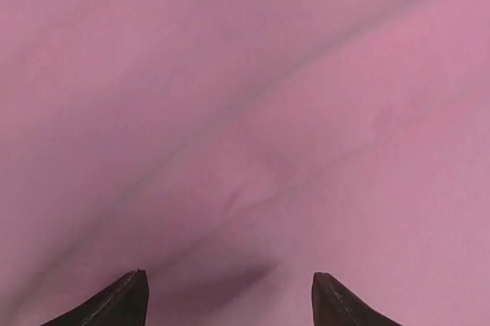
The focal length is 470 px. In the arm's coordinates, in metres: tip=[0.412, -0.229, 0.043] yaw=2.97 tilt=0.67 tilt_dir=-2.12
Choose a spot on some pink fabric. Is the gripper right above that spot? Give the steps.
Pink fabric: pixel (231, 115)
Going straight down, the gripper lands at: (217, 265)
Error right in the picture ≈ 0.005 m
Error up in the picture ≈ 0.052 m
Picture right, in the arm's axes = (cos(yaw), sin(yaw)) = (cos(2.97), sin(2.97)) = (-0.985, 0.171)
Picture up, in the arm's axes = (-sin(yaw), cos(yaw)) = (-0.171, -0.985)
Move = error right · picture right + error up · picture up = 0.005 · (-0.985, 0.171) + 0.052 · (-0.171, -0.985) = (-0.014, -0.050) m
Goal = tip + move = (0.412, -0.229) + (-0.014, -0.050) = (0.398, -0.279) m
Length of the move = √((-0.014)² + (-0.050)²) = 0.052 m
Lined up (within 0.02 m)? 0.052 ≥ 0.02, so no
